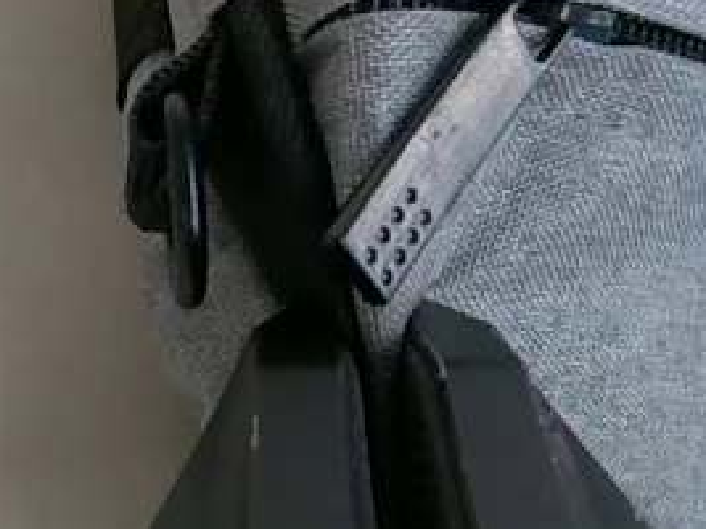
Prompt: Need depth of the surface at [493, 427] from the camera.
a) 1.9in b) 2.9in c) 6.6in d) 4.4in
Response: b) 2.9in

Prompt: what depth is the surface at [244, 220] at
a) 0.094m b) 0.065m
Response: a) 0.094m

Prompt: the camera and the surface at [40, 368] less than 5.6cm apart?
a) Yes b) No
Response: b) No

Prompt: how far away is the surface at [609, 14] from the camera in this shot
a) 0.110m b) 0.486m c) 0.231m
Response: a) 0.110m

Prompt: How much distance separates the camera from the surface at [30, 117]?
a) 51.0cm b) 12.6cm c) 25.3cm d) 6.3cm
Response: b) 12.6cm

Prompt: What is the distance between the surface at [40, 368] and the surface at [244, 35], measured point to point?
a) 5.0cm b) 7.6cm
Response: a) 5.0cm

